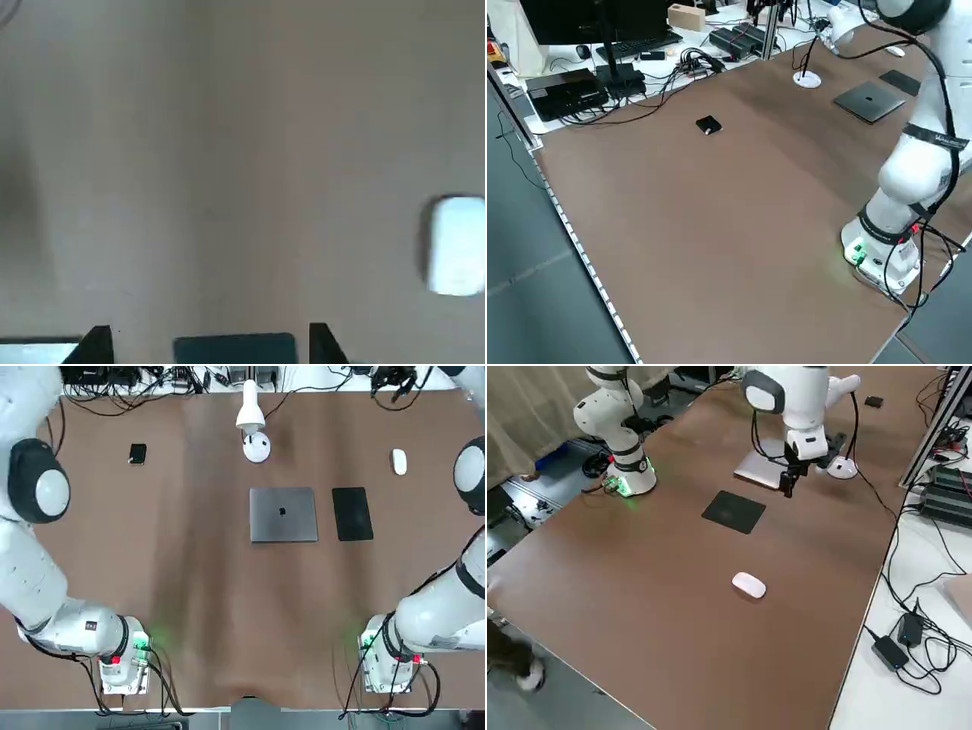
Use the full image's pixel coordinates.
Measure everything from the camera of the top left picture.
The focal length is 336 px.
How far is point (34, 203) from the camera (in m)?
0.453
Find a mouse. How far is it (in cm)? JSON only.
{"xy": [460, 244], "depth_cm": 36.3}
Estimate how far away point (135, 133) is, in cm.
41.6
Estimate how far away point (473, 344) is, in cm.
38.4
